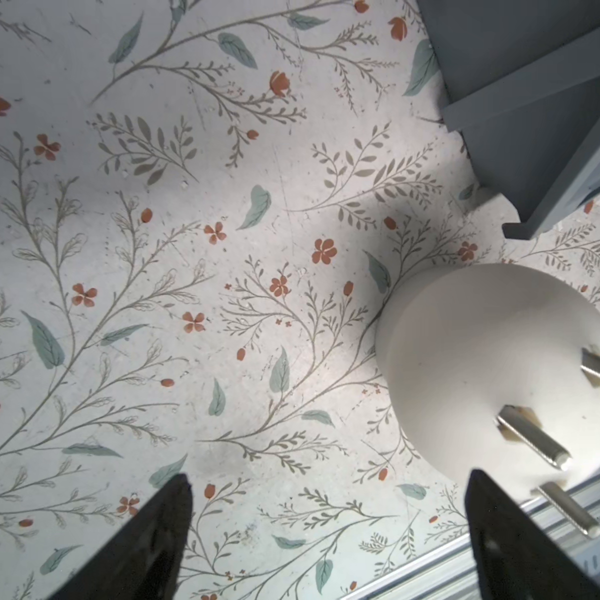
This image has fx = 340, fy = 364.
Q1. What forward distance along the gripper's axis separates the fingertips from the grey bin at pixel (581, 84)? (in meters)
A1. About 0.09 meters.

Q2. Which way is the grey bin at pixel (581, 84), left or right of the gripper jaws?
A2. It's right for the grey bin at pixel (581, 84).

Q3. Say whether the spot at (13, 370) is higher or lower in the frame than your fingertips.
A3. In the frame, the spot at (13, 370) appears higher than the fingertips.

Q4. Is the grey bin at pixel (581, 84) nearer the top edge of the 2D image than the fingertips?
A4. Yes.

